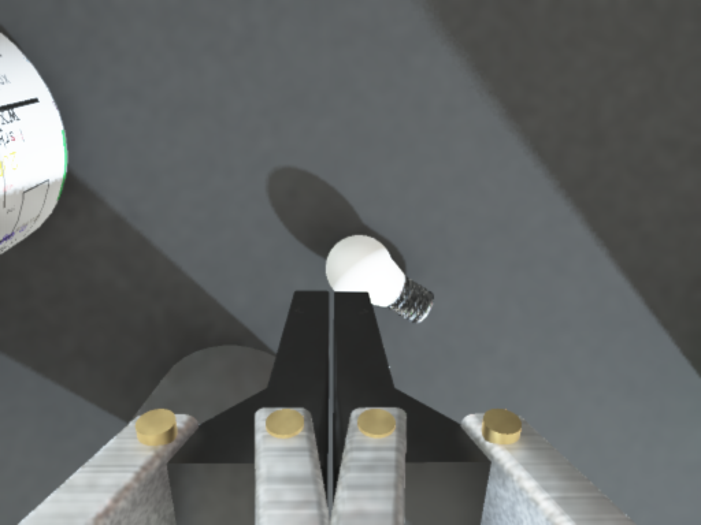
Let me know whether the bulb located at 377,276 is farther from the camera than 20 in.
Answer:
no
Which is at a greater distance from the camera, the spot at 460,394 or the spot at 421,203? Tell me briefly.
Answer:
Probably the spot at 460,394.
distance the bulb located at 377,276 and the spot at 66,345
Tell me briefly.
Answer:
About 4.5 in.
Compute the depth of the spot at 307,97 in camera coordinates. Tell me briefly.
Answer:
It's roughly 6.3 in from the lens.
